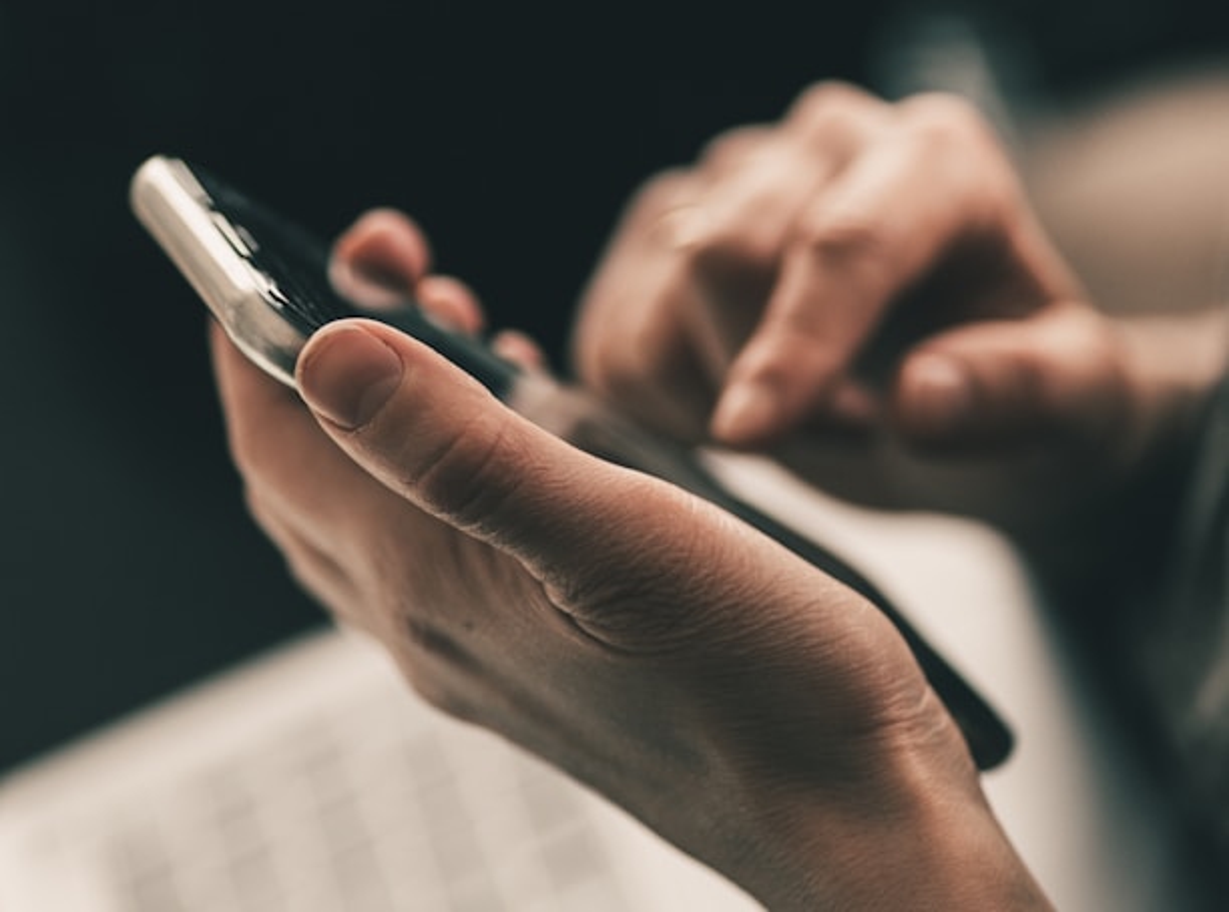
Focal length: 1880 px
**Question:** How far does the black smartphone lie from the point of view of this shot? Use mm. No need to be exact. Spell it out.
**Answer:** two hundred forty millimetres

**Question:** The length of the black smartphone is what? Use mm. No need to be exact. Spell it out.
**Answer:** one hundred thirty-five millimetres

